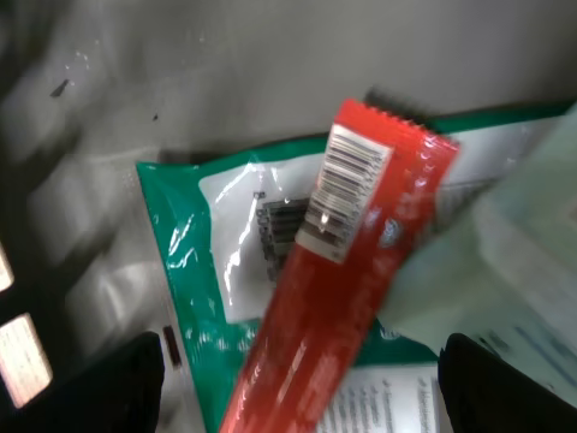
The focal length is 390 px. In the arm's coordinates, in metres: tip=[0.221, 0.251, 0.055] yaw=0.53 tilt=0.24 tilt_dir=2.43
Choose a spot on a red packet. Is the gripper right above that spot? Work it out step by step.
Red packet: pixel (387, 158)
Going straight down, the gripper lands at: (300, 316)
Gap right in the picture: about 0.022 m
Gap up in the picture: about 0.046 m
Picture right, in the arm's axes = (cos(yaw), sin(yaw)) = (cos(0.53), sin(0.53)) = (0.863, 0.506)
Picture up, in the arm's axes = (-sin(yaw), cos(yaw)) = (-0.506, 0.863)
Move = gap right * picture right + gap up * picture up = 0.022 * (0.863, 0.506) + 0.046 * (-0.506, 0.863) = (-0.004, 0.051) m
New position = tip + move = (0.221, 0.251) + (-0.004, 0.051) = (0.217, 0.302) m
Distance to move = sqrt((-0.004)^2 + 0.051^2) = 0.051 m
Lined up (within 0.02 m)? 0.051 >= 0.02, so no
